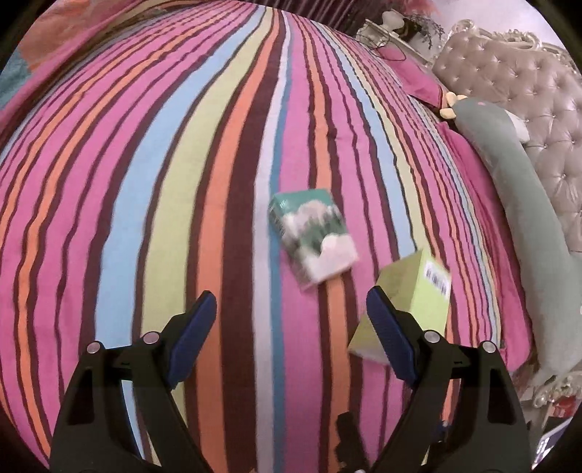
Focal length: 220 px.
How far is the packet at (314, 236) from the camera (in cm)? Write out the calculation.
Actual size ≈ 7.3 cm
Opposite edges: (292, 192), (335, 276)
Apparent size = √((335 - 292)² + (276 - 192)²) = 94 px
Distance = focal length · actual size / apparent size = 220 · 7.3 / 94 = 17.1 cm
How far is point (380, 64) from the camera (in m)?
0.627
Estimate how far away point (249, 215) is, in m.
0.171
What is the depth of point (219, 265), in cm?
14.8
